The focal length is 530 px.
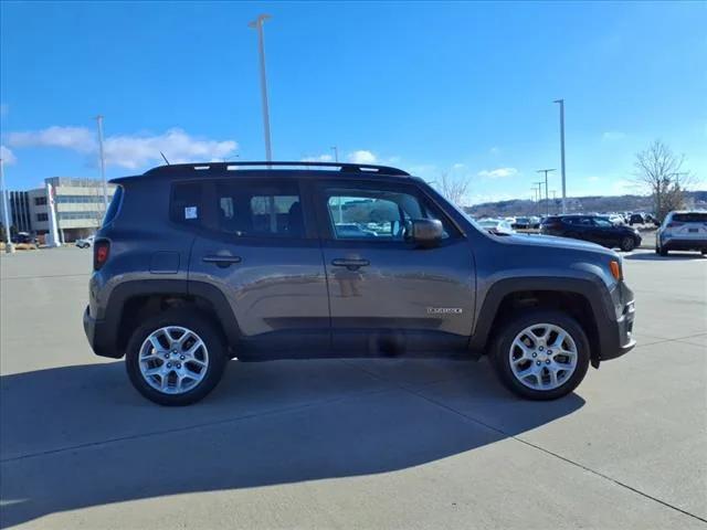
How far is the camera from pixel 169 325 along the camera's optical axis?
4.32 metres

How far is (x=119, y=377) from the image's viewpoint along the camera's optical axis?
5266 millimetres

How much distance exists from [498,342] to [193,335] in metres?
2.50

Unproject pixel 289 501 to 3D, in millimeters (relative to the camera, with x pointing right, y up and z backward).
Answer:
(-349, -1303, -2928)

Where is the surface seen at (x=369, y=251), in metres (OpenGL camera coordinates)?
(0.13, 0.11, -4.31)

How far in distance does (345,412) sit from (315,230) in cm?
148

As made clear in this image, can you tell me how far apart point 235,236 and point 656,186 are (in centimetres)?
4411

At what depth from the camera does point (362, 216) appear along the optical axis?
14.9 ft

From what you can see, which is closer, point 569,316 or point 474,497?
point 474,497

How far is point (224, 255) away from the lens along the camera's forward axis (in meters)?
4.28

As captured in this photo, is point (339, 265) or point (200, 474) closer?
point (200, 474)

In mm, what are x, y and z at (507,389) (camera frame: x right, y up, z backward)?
(1304, -1052, -4504)

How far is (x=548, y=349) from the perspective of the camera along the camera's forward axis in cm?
435

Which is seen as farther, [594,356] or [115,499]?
[594,356]

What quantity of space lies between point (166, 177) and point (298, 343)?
180cm

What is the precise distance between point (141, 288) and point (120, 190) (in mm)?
882

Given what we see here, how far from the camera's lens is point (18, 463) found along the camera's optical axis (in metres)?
3.44

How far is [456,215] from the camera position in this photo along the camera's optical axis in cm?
446

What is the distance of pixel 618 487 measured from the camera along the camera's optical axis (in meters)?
3.01

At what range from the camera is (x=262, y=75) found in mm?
15953

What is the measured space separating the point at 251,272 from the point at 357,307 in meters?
0.90
